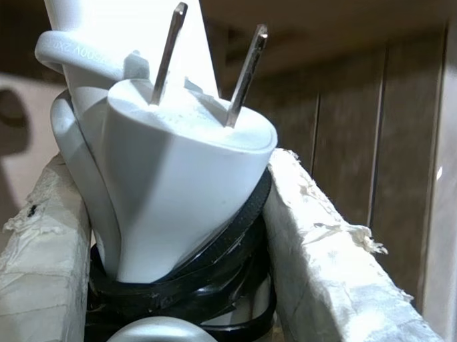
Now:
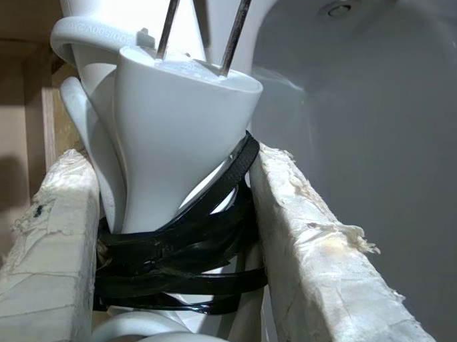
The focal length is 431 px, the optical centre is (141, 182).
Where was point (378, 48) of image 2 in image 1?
out of view
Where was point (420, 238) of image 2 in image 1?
out of view
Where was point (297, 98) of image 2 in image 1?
hidden
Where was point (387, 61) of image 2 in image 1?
out of view
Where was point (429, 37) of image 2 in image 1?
out of view
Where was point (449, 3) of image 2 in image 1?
out of view
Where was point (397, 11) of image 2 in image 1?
out of view
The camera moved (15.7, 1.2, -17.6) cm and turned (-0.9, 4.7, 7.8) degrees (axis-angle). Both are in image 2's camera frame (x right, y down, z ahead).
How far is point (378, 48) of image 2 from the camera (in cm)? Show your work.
Match in image 1: out of view, so can't triangulate
Depth by eye ≈ 93.2 cm
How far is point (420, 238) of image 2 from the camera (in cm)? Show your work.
Match in image 1: out of view, so can't triangulate
Depth by eye ≈ 98.2 cm
